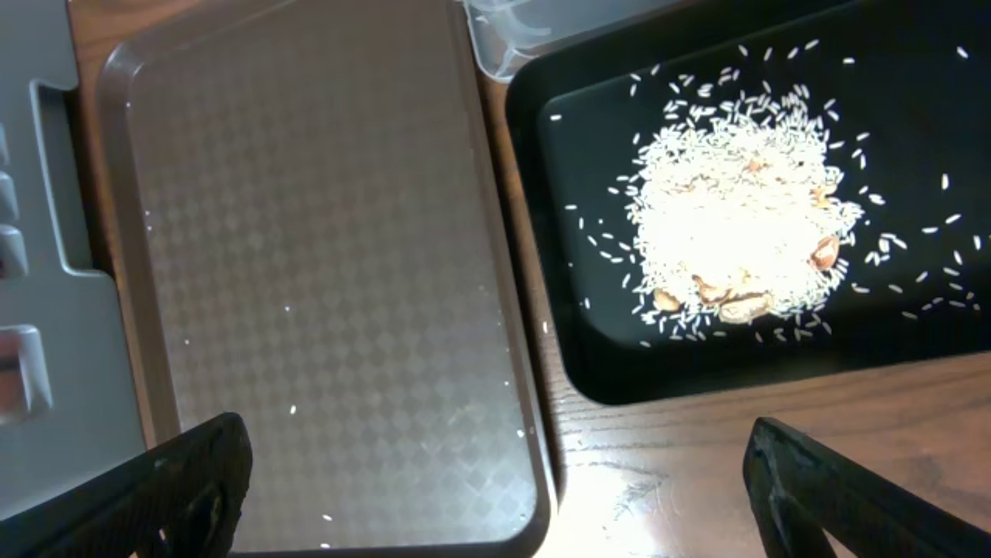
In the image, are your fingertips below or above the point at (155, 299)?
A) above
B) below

B

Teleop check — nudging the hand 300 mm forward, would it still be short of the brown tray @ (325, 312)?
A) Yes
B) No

B

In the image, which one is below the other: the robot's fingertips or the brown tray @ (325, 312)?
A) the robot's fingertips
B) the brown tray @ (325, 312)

A

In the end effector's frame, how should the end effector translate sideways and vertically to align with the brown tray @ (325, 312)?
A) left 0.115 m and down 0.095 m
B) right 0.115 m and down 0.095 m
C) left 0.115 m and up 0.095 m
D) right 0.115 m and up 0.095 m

A

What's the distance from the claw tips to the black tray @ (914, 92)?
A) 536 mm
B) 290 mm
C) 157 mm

B

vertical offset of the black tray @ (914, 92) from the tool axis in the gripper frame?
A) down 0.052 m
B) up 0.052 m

B

